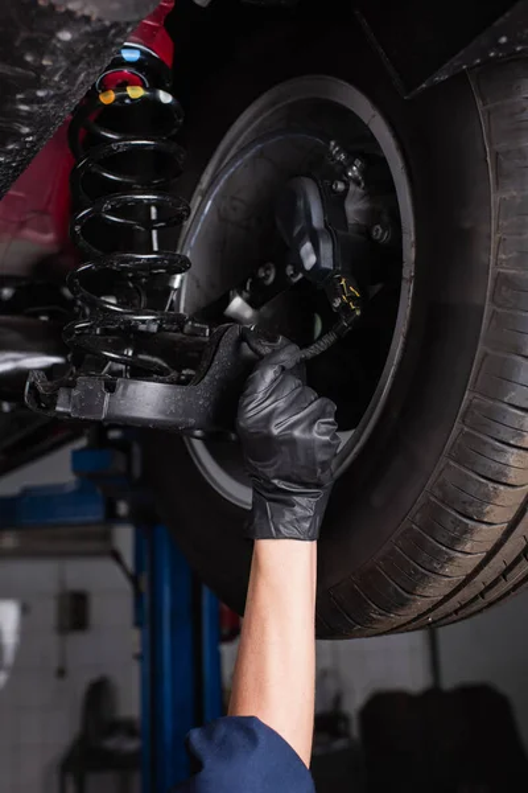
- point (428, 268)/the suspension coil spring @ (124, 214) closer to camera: point (428, 268)
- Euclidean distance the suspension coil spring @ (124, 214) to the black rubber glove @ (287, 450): 13.3 in
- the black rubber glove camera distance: 44.0 in
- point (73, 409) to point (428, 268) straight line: 13.5 in
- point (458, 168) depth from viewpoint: 40.7 in
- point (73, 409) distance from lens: 44.2 in
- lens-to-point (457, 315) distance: 40.7 in
